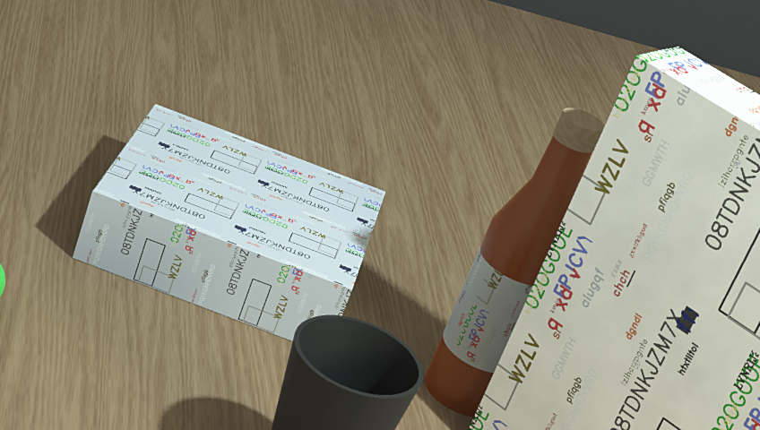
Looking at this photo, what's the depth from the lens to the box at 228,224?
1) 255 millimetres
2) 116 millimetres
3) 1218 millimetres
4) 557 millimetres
3)
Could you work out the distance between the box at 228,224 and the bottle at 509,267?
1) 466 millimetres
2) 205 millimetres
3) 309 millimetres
2)
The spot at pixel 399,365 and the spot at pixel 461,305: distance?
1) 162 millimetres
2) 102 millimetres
1)
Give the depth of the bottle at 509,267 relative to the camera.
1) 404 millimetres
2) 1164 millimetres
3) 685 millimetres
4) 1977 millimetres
2)
